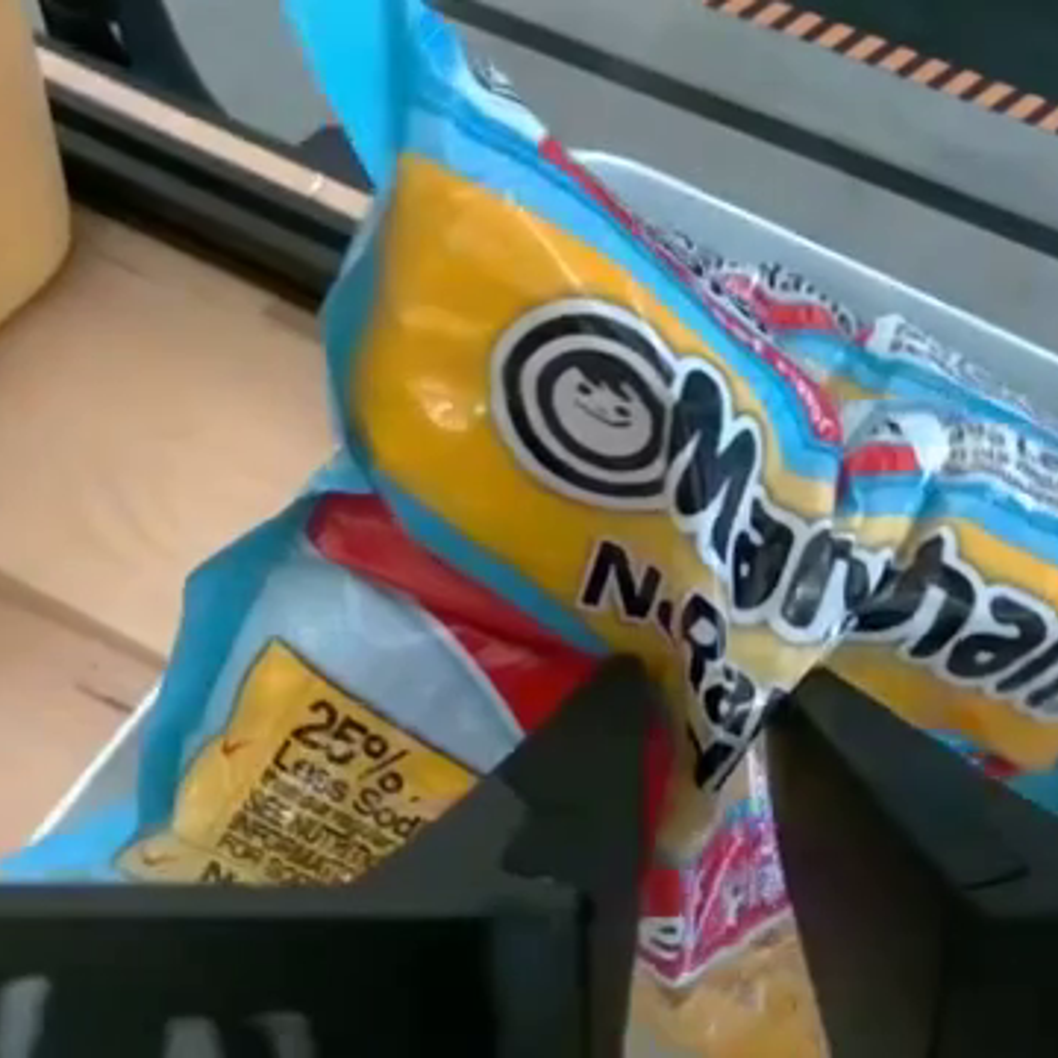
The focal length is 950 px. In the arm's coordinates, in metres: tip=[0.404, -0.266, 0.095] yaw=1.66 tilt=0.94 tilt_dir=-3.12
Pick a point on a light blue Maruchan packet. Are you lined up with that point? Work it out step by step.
Light blue Maruchan packet: pixel (786, 559)
Spot straight below the gripper: (712, 697)
Offset right in the picture ~ 0.003 m
Offset up in the picture ~ 0.004 m
Picture right, in the arm's axes = (cos(yaw), sin(yaw)) = (cos(1.66), sin(1.66)) = (-0.089, 0.996)
Picture up, in the arm's axes = (-sin(yaw), cos(yaw)) = (-0.996, -0.089)
Move = offset right * picture right + offset up * picture up = 0.003 * (-0.089, 0.996) + 0.004 * (-0.996, -0.089) = (-0.004, 0.003) m
Target = tip + move = (0.404, -0.266) + (-0.004, 0.003) = (0.400, -0.263) m
Length of the move = sqrt((-0.004)**2 + 0.003**2) = 0.005 m
Lined up (within 0.02 m)? 0.005 < 0.02, so yes
